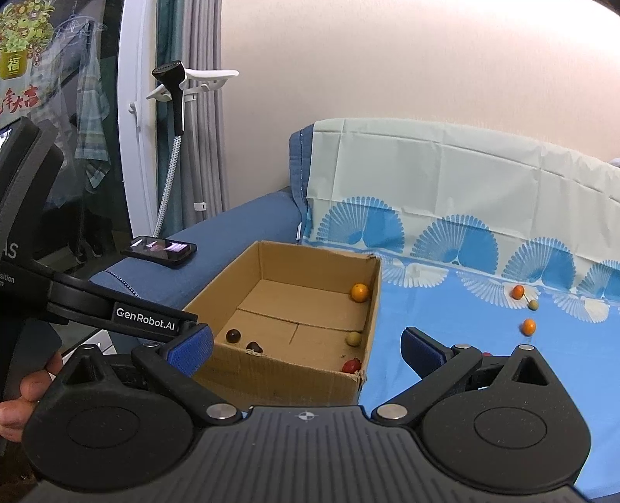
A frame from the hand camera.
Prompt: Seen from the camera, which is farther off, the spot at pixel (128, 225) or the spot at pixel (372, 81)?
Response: the spot at pixel (128, 225)

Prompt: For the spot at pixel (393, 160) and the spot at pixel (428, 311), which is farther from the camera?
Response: the spot at pixel (393, 160)

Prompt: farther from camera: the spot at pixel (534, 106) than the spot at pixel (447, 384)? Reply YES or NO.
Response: YES

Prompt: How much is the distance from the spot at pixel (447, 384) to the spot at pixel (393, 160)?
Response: 80.3 cm

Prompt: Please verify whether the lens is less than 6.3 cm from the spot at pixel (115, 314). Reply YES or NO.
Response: NO

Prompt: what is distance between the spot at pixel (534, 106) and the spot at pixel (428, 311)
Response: 77.9 cm

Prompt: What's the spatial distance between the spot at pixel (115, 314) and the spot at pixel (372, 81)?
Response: 100.6 cm

